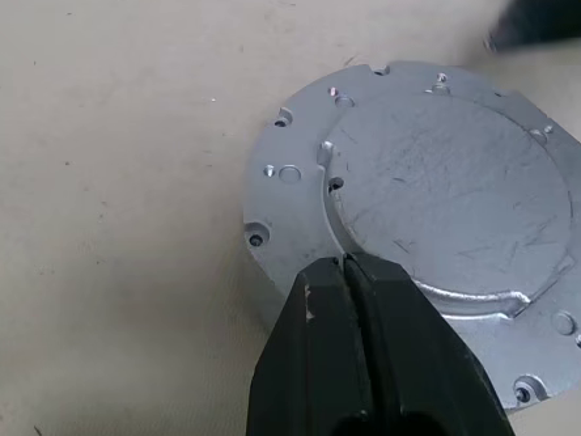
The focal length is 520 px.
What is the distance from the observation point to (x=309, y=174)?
0.404 ft

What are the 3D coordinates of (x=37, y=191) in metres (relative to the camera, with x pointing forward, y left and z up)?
(0.145, 0.071, 0.007)

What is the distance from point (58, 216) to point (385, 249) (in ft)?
0.30

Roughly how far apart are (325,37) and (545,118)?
0.307ft

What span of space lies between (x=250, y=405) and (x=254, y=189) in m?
0.06

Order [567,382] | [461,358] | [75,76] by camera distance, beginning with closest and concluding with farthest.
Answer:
[461,358] → [567,382] → [75,76]

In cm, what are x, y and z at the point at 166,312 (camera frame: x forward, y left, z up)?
(13.4, 3.2, -2.4)

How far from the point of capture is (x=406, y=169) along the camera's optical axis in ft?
0.40

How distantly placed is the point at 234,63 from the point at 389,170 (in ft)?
0.28

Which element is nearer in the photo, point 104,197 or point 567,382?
point 567,382

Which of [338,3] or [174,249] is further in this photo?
[338,3]

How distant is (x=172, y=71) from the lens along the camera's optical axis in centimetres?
17.7

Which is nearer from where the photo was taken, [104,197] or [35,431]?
[35,431]

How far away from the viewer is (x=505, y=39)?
163 millimetres

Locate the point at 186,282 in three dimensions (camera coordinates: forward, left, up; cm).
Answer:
(13.9, 2.8, -1.7)

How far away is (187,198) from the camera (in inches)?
6.02

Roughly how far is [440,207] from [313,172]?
0.03 meters

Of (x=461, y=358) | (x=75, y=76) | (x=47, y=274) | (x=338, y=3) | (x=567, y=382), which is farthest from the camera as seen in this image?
(x=338, y=3)

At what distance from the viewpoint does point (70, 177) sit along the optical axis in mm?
150

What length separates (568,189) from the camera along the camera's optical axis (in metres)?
0.12

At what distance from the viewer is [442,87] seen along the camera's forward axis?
0.466 feet

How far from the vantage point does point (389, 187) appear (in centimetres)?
12.0

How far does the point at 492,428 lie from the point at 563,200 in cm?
7.8
